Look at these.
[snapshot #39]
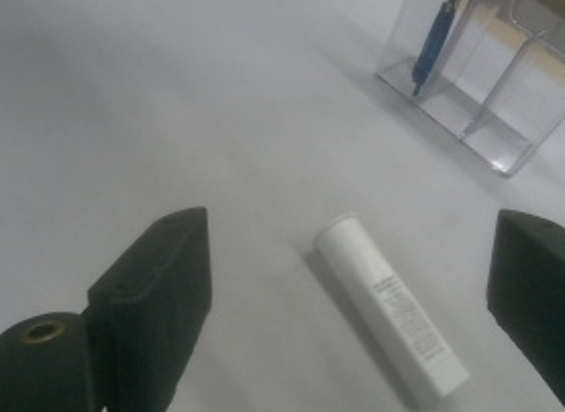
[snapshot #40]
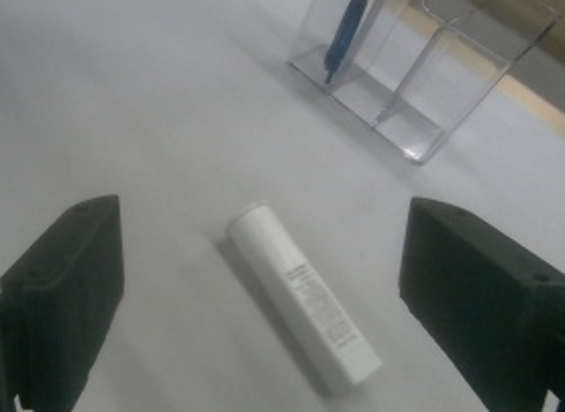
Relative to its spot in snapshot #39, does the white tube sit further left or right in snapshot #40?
left
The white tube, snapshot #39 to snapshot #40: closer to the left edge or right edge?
left edge
